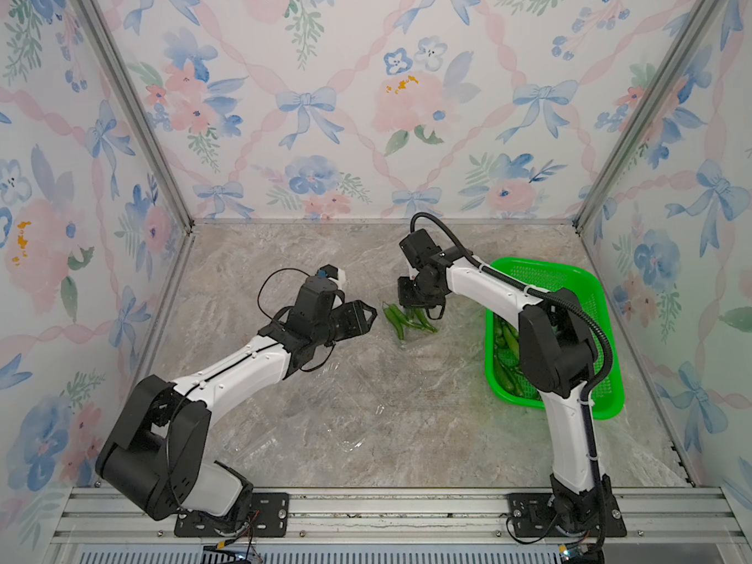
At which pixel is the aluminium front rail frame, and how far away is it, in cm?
(316, 516), 77.4 cm
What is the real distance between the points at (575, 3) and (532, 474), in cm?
93.2
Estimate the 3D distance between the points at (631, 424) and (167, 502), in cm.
88.4
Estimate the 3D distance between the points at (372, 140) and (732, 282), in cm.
80.1
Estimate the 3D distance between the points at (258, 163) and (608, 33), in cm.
85.7
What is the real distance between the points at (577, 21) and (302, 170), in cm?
70.9
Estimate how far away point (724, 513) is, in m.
0.776
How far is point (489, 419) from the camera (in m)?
0.874
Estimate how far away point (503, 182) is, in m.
1.159
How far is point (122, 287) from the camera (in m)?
0.950
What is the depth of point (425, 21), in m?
0.845
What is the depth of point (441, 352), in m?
0.967
